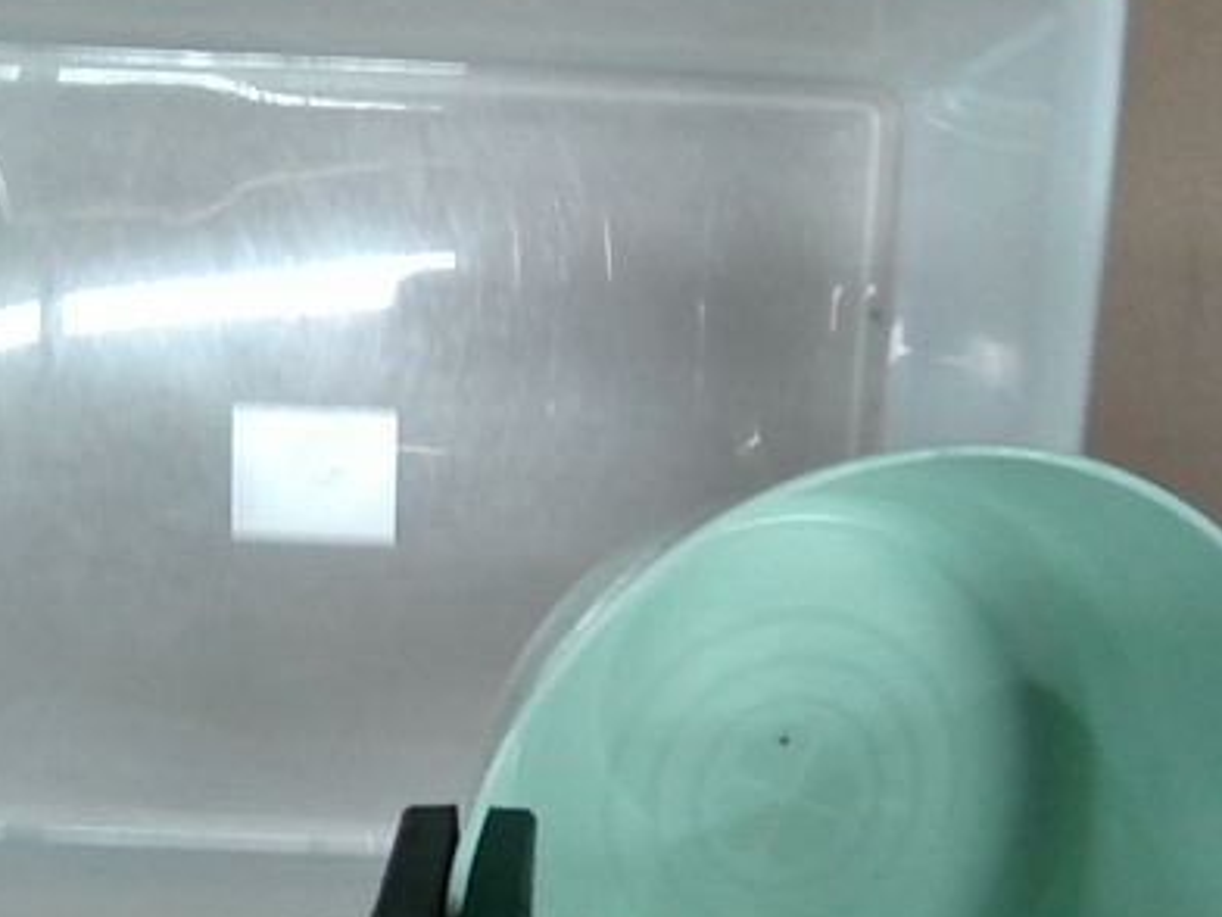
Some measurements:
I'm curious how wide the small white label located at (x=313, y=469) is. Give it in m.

The small white label located at (x=313, y=469): about 0.045m.

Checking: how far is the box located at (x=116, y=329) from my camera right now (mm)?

Its depth is about 326mm.

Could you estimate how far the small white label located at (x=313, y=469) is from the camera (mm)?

Close to 332mm.

